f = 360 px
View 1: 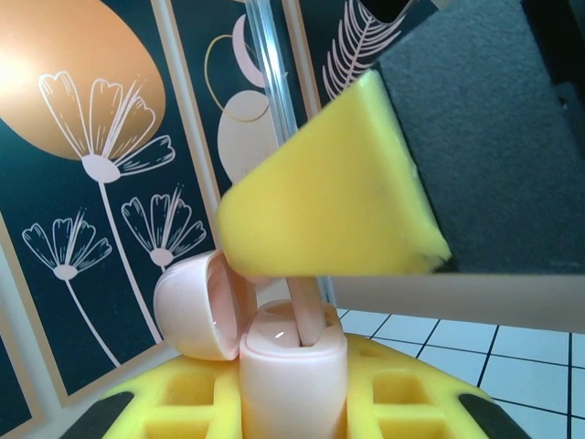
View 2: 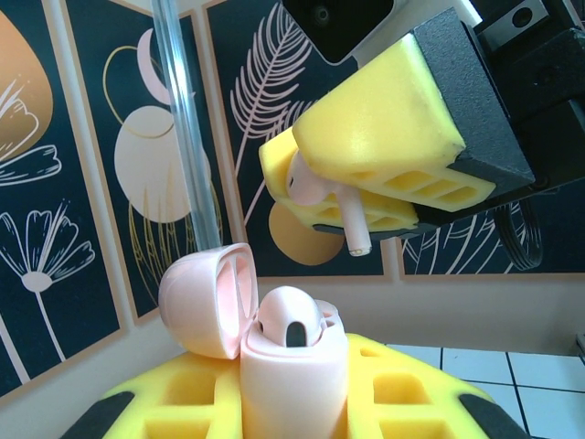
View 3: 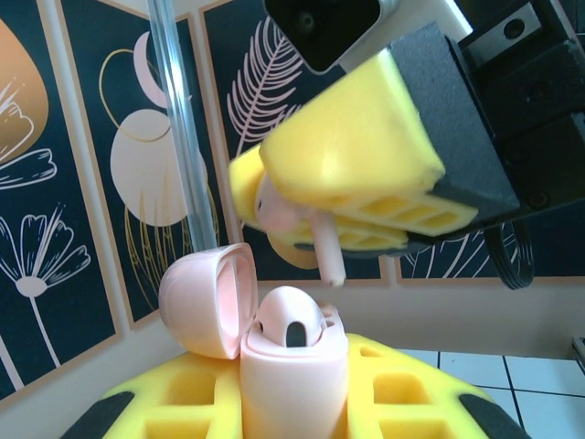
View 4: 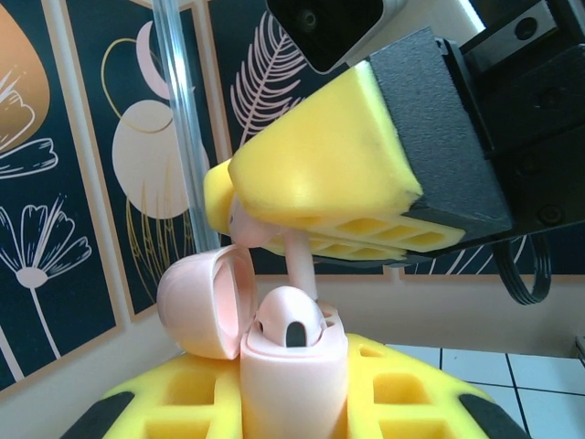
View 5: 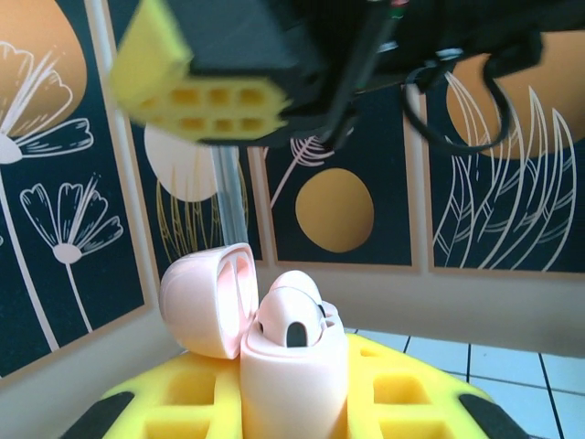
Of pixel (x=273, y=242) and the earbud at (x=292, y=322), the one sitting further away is pixel (x=273, y=242).
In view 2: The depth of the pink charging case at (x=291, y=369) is 6 centimeters.
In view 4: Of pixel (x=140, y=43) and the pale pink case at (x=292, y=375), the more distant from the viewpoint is pixel (x=140, y=43).
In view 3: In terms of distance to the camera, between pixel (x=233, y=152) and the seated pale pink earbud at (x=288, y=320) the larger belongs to pixel (x=233, y=152).
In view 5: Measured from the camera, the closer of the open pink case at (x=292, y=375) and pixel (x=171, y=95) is the open pink case at (x=292, y=375).
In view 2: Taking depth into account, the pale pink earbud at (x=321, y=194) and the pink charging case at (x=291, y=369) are 5 centimeters apart.
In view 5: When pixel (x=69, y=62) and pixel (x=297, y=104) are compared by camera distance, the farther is pixel (x=69, y=62).
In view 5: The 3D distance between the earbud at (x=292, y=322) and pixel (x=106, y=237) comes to 62 centimeters.
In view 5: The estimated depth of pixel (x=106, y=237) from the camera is 60 centimeters.
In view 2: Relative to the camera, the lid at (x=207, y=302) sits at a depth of 6 centimeters.
